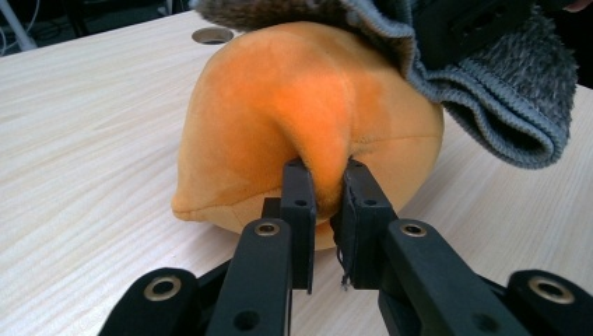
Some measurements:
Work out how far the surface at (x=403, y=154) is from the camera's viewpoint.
11.0 centimeters.
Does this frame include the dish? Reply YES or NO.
NO.
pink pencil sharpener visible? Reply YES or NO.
NO.
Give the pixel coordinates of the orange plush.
(x=308, y=105)
